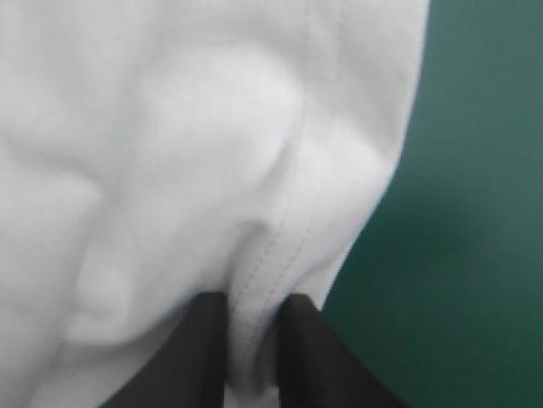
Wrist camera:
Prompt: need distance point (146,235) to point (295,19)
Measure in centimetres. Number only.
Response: 5.4

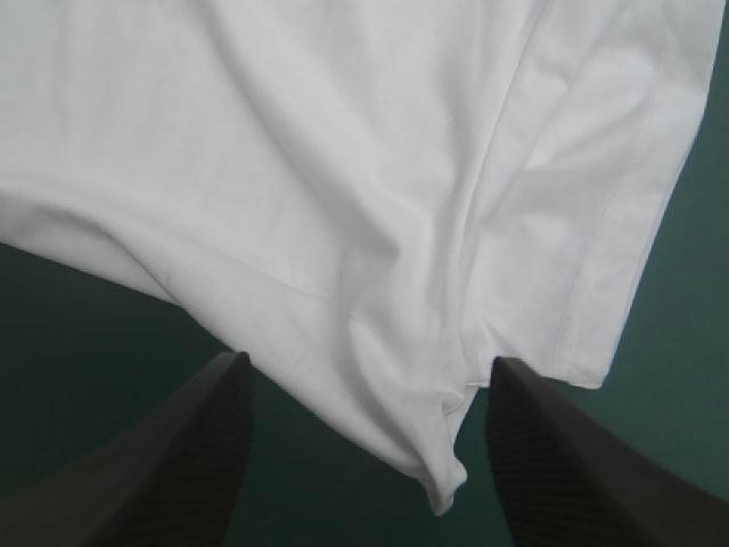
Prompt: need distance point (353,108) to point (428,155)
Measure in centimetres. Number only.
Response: 4.2

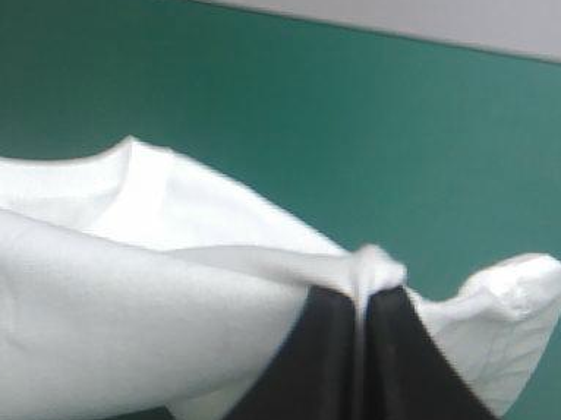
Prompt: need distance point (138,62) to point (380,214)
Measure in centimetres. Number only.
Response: 20.7

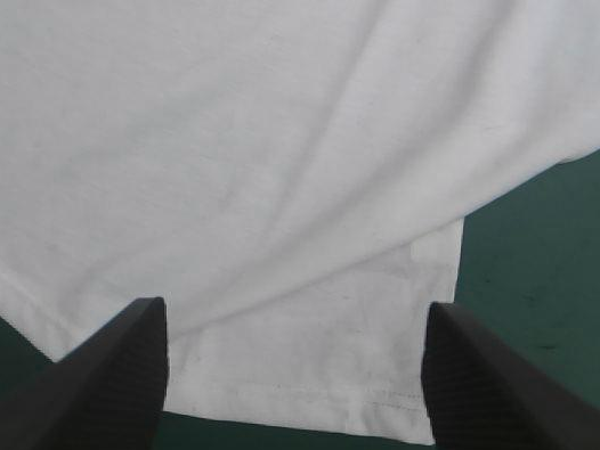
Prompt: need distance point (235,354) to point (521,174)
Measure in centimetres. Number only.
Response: 15.8

